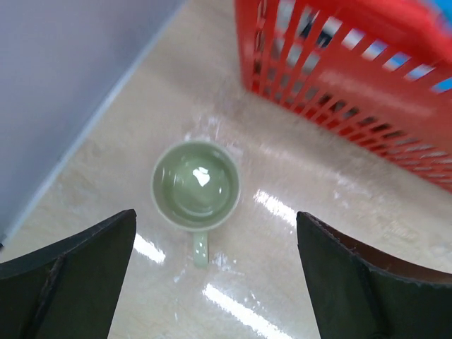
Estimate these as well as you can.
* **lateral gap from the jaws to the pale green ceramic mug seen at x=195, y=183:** 0.035 m to the left.
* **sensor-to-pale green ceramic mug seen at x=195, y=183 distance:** 0.350 m.
